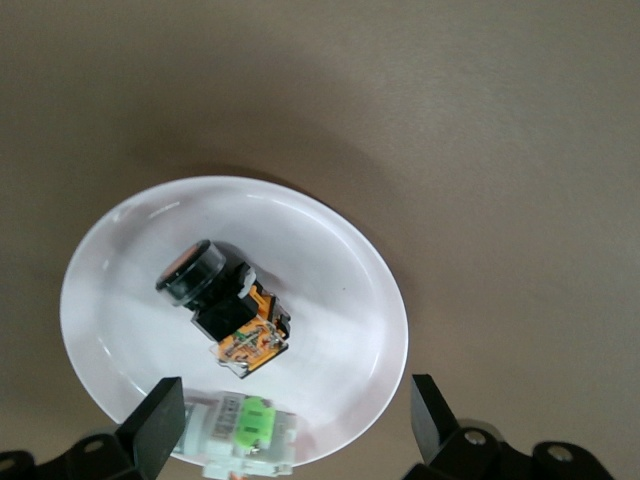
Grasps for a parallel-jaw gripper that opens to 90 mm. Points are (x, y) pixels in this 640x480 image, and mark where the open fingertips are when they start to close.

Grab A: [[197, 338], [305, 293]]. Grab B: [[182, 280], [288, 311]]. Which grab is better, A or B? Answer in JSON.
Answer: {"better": "A", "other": "too_narrow"}

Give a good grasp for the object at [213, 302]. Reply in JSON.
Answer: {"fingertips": [[166, 316], [309, 272]]}

